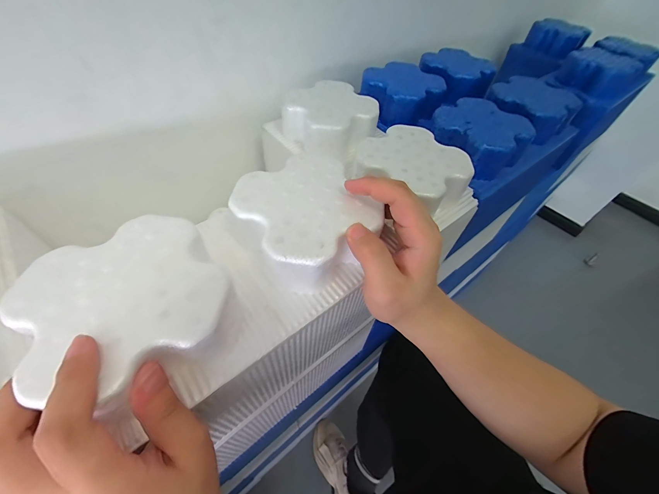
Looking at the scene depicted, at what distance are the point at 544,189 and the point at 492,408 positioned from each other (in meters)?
0.711

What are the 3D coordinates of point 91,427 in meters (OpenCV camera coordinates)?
(-0.111, 0.084, 0.133)

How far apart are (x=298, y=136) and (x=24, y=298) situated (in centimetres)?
32.6

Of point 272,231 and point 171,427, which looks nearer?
point 171,427

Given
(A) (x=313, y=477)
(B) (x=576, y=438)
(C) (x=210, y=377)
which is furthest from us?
(A) (x=313, y=477)

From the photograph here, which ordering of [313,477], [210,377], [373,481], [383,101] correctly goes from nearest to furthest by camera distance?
[210,377], [383,101], [373,481], [313,477]

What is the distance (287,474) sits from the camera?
0.885 m

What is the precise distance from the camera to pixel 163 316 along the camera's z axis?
174 millimetres

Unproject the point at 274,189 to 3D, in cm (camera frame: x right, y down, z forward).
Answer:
(-4.9, -5.1, 25.0)

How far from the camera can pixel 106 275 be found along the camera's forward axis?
7.39 inches

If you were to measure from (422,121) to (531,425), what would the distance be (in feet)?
1.428

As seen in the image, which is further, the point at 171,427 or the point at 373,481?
the point at 373,481

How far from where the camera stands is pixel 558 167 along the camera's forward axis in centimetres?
64.6

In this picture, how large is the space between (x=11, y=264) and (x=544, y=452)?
1.760 ft

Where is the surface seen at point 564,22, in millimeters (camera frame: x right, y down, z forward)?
(613, -588, 745)

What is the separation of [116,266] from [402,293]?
20.1 centimetres

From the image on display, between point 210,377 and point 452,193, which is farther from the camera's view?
point 452,193

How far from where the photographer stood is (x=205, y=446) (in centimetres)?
18.0

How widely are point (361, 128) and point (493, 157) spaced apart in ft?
0.565

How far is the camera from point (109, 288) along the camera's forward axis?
0.599 feet

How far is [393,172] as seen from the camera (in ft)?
1.004

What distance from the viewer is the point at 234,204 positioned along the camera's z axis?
0.237 metres

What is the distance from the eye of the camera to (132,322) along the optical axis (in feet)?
0.555
